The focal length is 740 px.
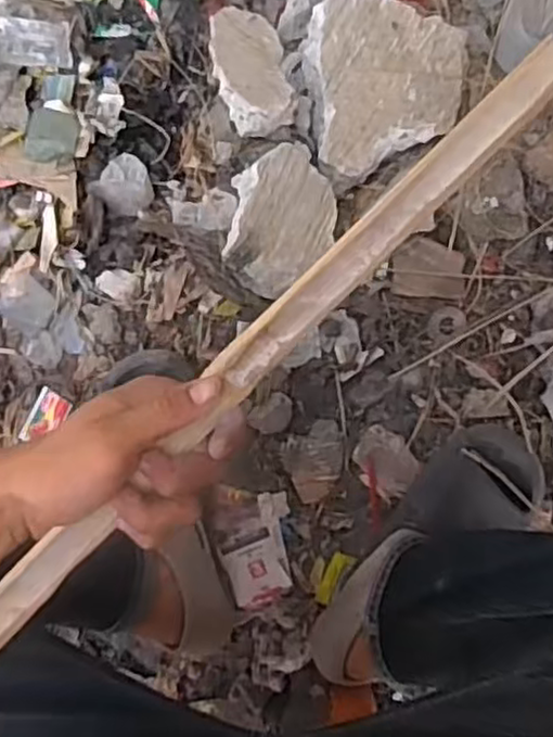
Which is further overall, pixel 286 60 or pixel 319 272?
pixel 286 60

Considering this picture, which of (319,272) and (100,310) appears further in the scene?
(100,310)

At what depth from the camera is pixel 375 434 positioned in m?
0.81

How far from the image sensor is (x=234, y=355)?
0.39m

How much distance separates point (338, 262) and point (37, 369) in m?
0.54

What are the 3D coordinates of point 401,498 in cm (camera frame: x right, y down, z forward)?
(13.5, 13.9, 81.0)

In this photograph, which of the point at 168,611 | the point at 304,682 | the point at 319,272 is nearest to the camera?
the point at 319,272

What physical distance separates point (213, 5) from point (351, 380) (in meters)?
0.48

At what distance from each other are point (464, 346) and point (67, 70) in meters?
0.57

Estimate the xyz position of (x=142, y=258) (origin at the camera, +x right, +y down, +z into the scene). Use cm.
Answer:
(-15.2, -12.5, 82.7)

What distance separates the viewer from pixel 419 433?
0.81 metres

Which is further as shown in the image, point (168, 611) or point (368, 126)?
point (368, 126)

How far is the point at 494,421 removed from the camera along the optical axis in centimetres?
81.4

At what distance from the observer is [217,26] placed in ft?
2.69

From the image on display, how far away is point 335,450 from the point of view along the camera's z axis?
80.7 cm

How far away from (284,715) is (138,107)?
683mm

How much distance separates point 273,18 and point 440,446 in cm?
55.4

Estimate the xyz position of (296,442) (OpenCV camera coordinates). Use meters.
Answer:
(0.022, 0.078, 0.805)

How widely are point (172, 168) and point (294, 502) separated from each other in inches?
15.85

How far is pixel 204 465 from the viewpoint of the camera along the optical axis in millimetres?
396

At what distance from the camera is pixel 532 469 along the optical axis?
0.77 meters

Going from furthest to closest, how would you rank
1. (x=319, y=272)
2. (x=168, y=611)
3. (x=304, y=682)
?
(x=304, y=682) → (x=168, y=611) → (x=319, y=272)

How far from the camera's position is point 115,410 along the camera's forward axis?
0.38m
